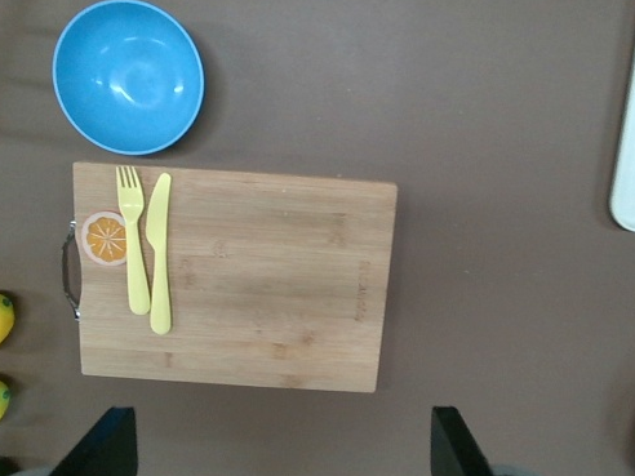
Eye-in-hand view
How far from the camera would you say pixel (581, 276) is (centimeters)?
Looks like 54.8 cm.
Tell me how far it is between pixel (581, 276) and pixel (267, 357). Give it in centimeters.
It comes to 35.6 cm.
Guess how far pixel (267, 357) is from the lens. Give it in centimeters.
Somewhere near 55.2 cm.
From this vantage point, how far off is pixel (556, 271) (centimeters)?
54.6 cm from the camera.
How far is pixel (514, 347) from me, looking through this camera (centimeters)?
Close to 56.7 cm.
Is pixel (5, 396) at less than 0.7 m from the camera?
yes
